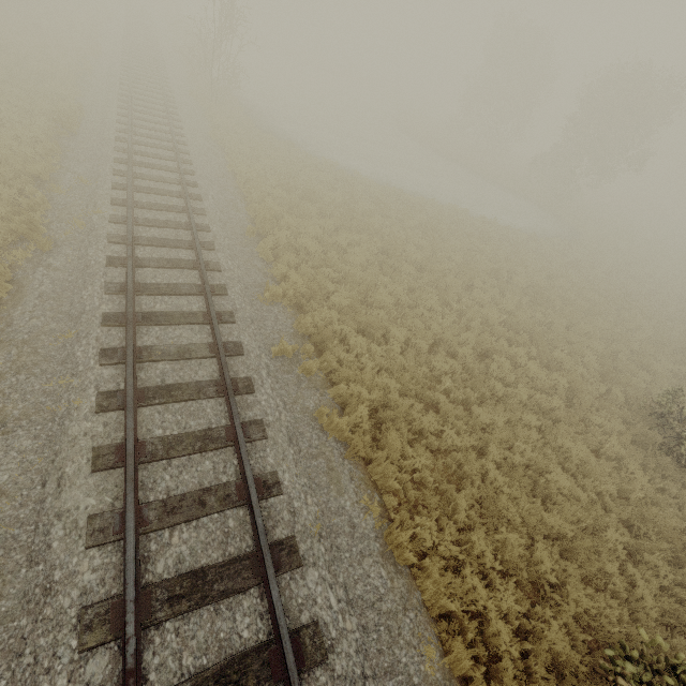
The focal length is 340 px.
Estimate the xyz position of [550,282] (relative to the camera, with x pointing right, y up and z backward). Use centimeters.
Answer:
(994, 290, -1644)

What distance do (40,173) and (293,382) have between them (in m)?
10.1

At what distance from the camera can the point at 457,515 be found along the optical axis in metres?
6.64

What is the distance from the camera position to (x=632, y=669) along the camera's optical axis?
15.8 feet

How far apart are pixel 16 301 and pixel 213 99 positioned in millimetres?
20996

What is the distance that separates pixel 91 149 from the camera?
1180 centimetres

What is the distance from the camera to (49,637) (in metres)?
3.61

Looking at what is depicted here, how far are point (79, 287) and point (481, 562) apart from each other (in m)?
9.40

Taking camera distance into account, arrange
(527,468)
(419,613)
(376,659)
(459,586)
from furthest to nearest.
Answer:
(527,468)
(459,586)
(419,613)
(376,659)

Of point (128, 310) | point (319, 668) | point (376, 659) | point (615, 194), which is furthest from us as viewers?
point (615, 194)

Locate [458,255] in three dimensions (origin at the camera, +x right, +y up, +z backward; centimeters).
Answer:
(527, 400, -1570)

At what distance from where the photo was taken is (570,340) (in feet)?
43.7

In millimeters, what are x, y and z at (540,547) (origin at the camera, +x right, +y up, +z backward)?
(3687, -3807, -6395)

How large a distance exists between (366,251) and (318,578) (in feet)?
35.2

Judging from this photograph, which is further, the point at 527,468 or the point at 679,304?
the point at 679,304

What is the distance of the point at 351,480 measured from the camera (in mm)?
6168

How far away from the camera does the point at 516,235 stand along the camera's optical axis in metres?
21.6

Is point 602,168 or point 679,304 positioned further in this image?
point 602,168

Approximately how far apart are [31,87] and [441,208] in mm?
19632

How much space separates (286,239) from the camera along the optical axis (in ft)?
39.2

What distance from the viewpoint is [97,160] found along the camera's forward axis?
444 inches

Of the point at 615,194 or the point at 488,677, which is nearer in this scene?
the point at 488,677
